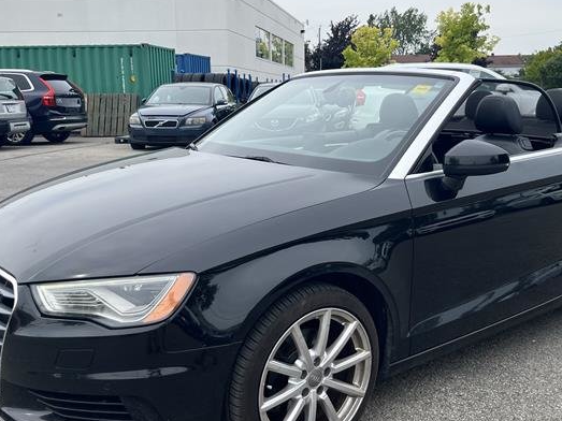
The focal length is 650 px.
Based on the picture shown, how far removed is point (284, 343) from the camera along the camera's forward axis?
2.45 meters

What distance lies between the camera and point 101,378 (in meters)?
2.15

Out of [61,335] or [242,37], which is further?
[242,37]

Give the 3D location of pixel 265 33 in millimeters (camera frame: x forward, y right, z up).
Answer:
(40352, -875, 10712)

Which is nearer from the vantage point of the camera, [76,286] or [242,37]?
[76,286]

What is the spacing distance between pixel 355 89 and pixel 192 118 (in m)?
10.4

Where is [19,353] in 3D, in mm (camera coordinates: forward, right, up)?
(2225, -869, -480)

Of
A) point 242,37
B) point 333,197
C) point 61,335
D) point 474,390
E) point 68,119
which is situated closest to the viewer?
point 61,335

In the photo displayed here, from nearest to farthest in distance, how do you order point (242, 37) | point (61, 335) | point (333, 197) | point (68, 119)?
point (61, 335) → point (333, 197) → point (68, 119) → point (242, 37)

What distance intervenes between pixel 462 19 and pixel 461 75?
159ft

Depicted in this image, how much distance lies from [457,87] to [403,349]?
1.36 meters

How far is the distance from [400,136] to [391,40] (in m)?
63.7

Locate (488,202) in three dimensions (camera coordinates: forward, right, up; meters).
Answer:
(3.05, 0.98, 0.04)

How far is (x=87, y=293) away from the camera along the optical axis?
7.20ft

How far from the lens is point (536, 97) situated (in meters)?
4.39

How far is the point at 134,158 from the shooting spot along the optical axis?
3.81m

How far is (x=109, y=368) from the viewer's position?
2.14 meters

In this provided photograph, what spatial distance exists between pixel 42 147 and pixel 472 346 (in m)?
14.1

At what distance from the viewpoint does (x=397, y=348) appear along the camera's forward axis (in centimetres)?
279

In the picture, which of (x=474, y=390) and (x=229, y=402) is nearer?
(x=229, y=402)

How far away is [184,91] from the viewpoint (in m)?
15.1

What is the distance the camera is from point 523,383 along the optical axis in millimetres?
3204

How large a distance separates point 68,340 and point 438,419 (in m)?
1.66
